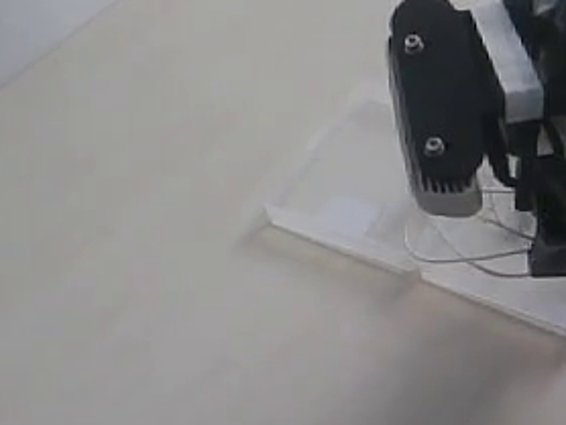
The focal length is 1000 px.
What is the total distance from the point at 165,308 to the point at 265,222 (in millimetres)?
75

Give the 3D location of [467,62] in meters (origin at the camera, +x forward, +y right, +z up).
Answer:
(0.369, 0.068, 0.056)

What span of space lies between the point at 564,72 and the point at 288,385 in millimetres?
222

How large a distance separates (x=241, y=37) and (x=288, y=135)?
0.353 feet

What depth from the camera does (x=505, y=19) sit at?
1.221 feet

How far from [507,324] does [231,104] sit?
0.245 metres

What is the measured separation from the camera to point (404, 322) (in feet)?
1.641

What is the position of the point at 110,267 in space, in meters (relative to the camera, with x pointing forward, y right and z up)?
(0.565, -0.095, -0.031)

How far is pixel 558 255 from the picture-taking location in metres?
0.399

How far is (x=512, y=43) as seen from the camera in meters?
0.365

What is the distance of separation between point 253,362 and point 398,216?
0.117 m

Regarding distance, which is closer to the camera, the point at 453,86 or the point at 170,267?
the point at 453,86

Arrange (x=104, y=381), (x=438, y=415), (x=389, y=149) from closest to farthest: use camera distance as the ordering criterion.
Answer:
(x=438, y=415), (x=104, y=381), (x=389, y=149)

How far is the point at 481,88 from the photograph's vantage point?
1.201 feet

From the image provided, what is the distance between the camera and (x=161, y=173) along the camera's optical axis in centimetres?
61.0

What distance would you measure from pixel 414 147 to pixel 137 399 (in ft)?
0.704

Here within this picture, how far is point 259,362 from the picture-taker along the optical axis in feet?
1.644

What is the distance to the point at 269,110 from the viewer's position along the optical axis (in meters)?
0.631

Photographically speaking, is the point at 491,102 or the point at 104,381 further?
the point at 104,381

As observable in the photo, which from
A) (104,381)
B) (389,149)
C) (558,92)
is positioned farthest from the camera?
(389,149)

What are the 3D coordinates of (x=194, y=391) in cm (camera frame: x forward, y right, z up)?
(49.6, -4.4, -8.9)

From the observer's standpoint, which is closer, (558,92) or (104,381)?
(558,92)

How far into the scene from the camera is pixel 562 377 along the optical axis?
460mm
